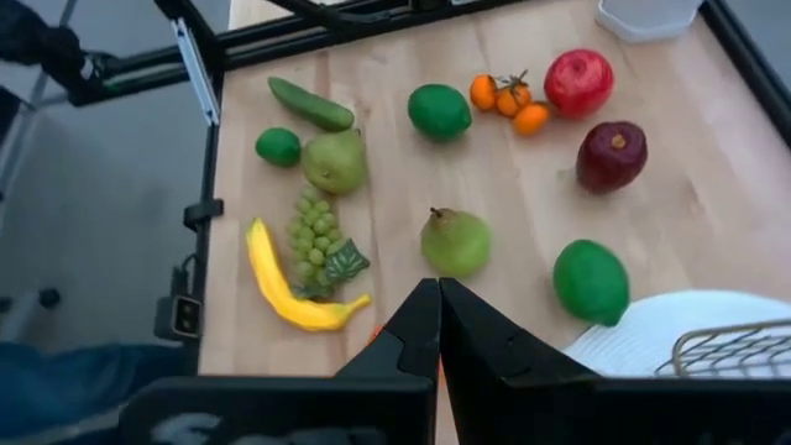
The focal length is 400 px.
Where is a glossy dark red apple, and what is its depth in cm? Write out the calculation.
Pixel: (613, 148)
Endpoints: (611, 122), (611, 190)
Size in pixels = 190 − 122 = 68 px
Real size ≈ 7.3 cm
Distance = focal length × real size ÷ size in pixels = 400 × 7.3 ÷ 68 = 42.9 cm
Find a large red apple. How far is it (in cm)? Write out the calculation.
Pixel: (581, 79)
Endpoints: (560, 57), (598, 107)
Size in pixels = √((598 − 560)² + (107 − 57)²) = 63 px
Real size ≈ 7.5 cm
Distance = focal length × real size ÷ size in pixels = 400 × 7.5 ÷ 63 = 47.6 cm
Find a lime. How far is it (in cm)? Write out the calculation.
Pixel: (278, 148)
Endpoints: (278, 127), (278, 166)
Size in pixels = 166 − 127 = 39 px
Real size ≈ 5.2 cm
Distance = focal length × real size ÷ size in pixels = 400 × 5.2 ÷ 39 = 53.3 cm
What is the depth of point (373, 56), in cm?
62.8
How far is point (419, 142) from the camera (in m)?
0.55
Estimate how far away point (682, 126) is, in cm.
48.8
